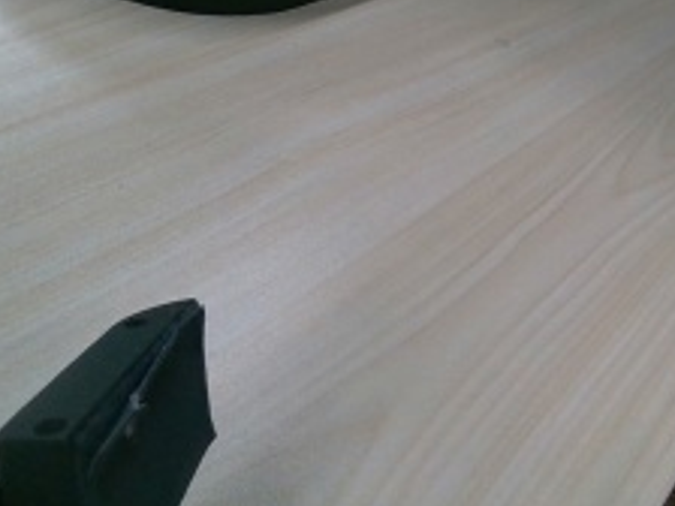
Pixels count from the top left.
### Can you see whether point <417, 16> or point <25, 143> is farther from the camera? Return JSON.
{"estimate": "point <417, 16>"}

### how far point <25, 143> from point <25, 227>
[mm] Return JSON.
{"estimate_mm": 27}

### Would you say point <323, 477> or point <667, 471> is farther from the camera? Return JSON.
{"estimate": "point <667, 471>"}

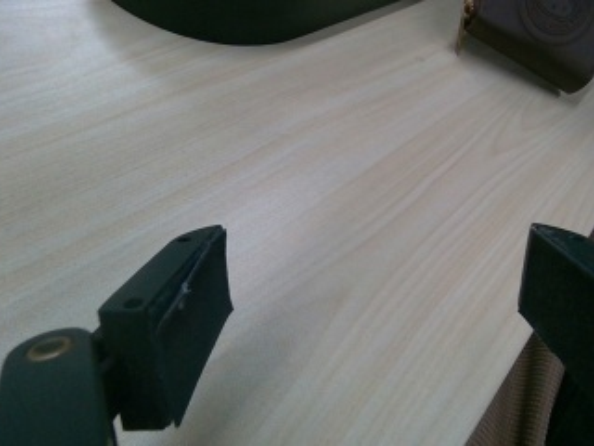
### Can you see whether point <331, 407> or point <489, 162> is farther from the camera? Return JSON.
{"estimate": "point <489, 162>"}

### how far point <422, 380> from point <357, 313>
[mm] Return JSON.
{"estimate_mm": 36}

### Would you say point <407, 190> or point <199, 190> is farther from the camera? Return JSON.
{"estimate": "point <407, 190>"}

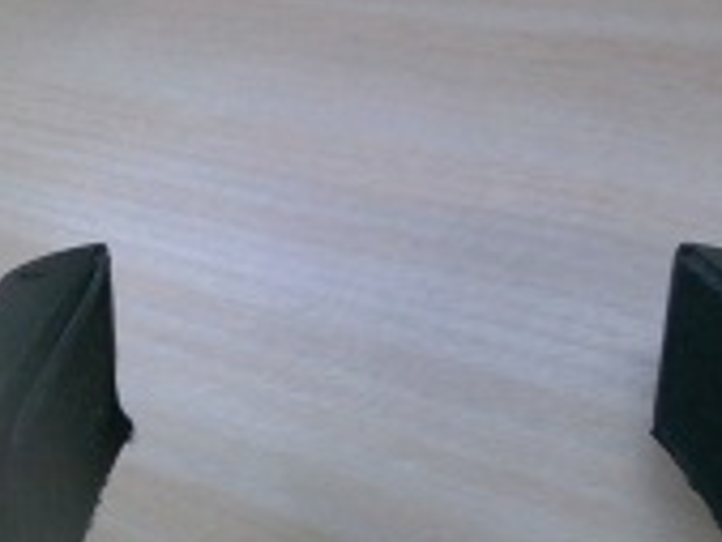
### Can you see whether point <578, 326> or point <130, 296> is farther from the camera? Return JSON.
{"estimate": "point <130, 296>"}

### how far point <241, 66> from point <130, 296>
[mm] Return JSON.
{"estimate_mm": 43}

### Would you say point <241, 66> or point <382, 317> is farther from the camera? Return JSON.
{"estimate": "point <241, 66>"}

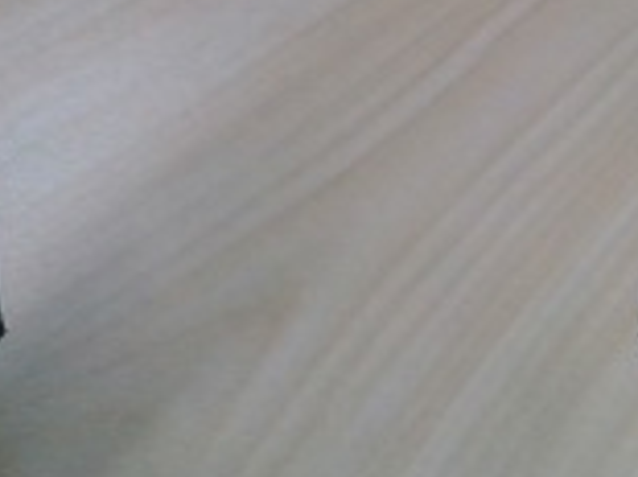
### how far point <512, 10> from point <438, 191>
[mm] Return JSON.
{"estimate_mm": 56}

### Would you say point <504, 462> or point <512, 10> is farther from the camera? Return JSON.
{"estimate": "point <512, 10>"}

